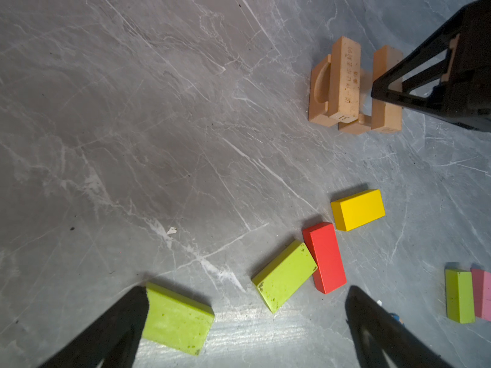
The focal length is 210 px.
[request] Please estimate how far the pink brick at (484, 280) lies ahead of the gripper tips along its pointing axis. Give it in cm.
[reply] 13.3 cm
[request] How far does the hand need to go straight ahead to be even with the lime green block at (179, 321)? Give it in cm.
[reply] 3.7 cm
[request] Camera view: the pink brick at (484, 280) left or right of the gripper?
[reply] Right
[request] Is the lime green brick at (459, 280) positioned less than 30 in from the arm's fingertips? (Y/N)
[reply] Y
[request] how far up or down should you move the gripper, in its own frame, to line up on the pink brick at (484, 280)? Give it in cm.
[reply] 15.8 cm down
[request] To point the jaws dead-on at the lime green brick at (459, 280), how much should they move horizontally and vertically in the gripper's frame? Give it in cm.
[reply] 28.4 cm right and 14.5 cm down
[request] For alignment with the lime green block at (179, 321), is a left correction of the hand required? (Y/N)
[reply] Y
